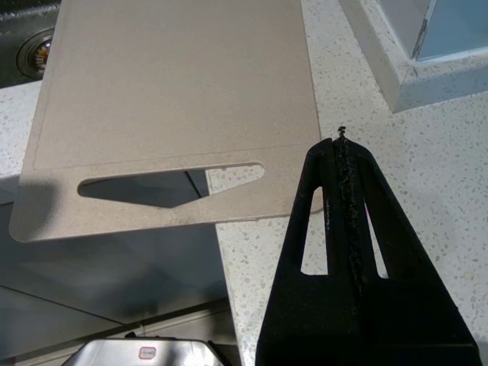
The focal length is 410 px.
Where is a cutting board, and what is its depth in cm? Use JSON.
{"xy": [179, 92], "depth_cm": 33.3}
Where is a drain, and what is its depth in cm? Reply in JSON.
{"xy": [34, 51], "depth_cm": 66.8}
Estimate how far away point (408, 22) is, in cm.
31.1
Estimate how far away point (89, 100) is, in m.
0.332
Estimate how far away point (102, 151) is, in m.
0.313
